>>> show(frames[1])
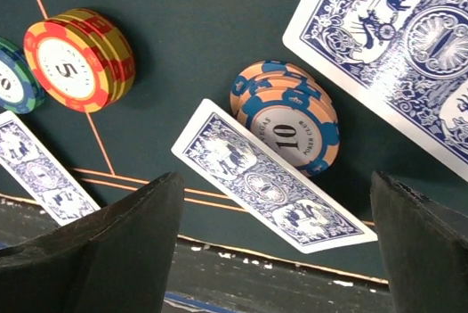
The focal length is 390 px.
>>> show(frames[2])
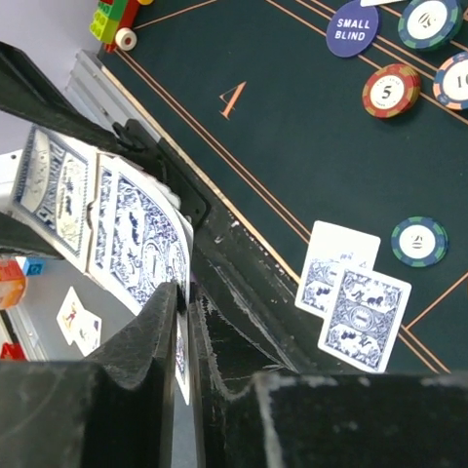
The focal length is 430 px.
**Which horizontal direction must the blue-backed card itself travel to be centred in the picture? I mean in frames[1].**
Right.

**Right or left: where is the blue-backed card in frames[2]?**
Right.

